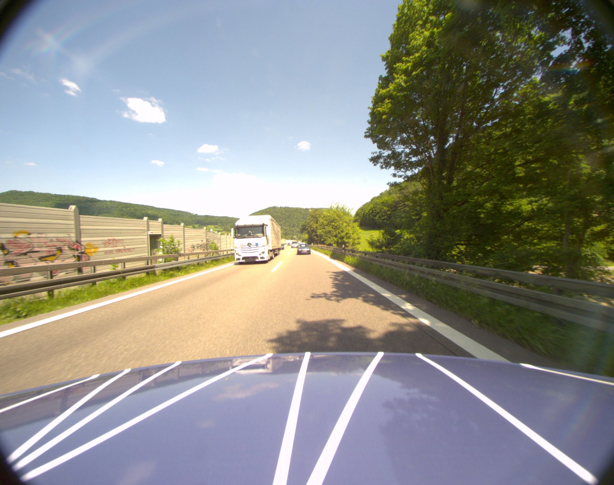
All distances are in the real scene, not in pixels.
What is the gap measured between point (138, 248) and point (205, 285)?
6.09 metres

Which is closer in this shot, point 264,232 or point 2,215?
point 2,215

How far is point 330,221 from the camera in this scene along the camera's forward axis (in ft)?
179

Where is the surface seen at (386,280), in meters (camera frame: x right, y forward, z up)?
(2.94, 8.06, -1.34)

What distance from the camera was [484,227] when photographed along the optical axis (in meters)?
15.0

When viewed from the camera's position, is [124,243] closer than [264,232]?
Yes

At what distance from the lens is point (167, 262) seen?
12.5 m

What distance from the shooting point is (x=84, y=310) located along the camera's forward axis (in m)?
6.03

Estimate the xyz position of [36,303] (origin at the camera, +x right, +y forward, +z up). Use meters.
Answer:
(-7.64, 6.06, -1.65)

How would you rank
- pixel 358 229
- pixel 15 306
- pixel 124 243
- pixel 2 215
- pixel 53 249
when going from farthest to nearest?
pixel 358 229 → pixel 124 243 → pixel 53 249 → pixel 2 215 → pixel 15 306

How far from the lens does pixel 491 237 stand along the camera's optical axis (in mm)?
15248

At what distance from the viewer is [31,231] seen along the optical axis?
7295 millimetres

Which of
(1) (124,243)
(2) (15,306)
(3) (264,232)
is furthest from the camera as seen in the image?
(3) (264,232)

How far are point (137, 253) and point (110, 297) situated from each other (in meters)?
5.40

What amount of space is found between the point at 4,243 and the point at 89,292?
2.71 meters

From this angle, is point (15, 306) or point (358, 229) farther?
point (358, 229)

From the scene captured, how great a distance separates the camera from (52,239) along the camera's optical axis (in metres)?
7.91

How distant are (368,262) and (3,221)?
13194 mm

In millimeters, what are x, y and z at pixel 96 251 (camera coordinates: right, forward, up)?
(-9444, 9601, -293)

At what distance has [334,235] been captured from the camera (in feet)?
178

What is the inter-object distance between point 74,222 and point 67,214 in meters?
0.38

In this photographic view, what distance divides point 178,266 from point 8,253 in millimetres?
6085

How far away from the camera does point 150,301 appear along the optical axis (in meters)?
6.78
